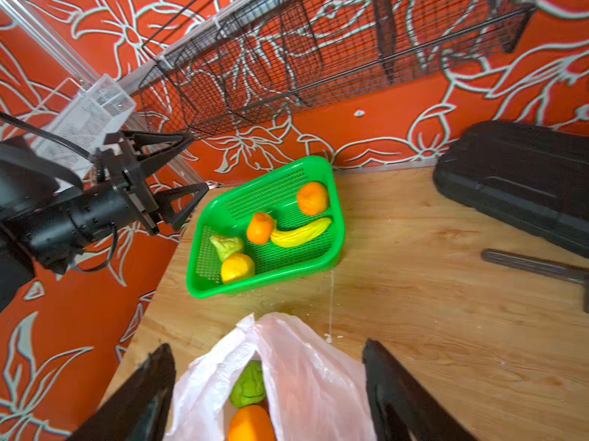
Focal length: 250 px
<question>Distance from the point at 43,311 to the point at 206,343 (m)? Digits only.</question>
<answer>0.396</answer>
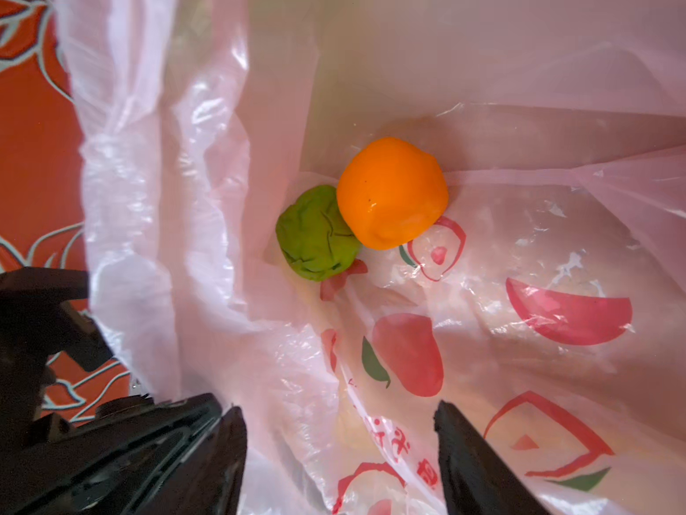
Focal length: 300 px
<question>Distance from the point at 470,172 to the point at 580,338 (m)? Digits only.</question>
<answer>0.117</answer>
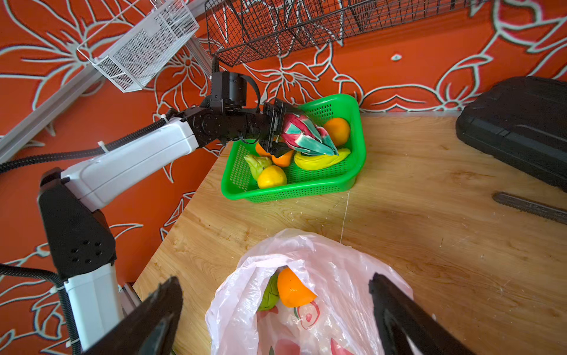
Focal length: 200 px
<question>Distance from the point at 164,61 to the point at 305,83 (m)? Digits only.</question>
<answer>0.403</answer>
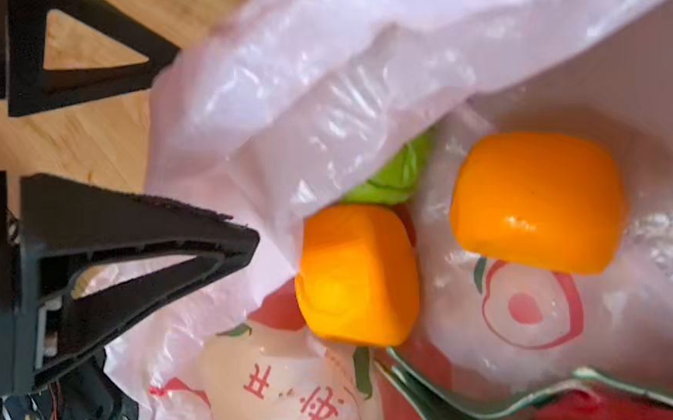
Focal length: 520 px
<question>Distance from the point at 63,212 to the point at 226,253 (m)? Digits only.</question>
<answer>0.057</answer>
